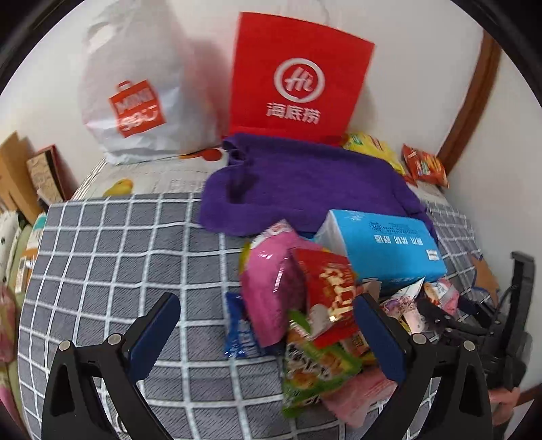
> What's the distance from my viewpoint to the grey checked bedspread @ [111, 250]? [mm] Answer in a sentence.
In camera coordinates, the grey checked bedspread @ [111, 250] has a depth of 198 mm.
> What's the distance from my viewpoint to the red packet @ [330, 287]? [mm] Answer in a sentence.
In camera coordinates, the red packet @ [330, 287] has a depth of 130 mm.
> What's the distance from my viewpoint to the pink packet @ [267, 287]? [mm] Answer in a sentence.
In camera coordinates, the pink packet @ [267, 287] has a depth of 160 mm.
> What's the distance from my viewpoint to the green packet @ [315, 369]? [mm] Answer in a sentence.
In camera coordinates, the green packet @ [315, 369] has a depth of 126 mm.
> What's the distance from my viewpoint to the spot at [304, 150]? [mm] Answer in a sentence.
In camera coordinates, the spot at [304, 150] has a depth of 371 mm.
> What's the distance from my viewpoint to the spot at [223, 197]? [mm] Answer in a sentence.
In camera coordinates, the spot at [223, 197] has a depth of 226 mm.
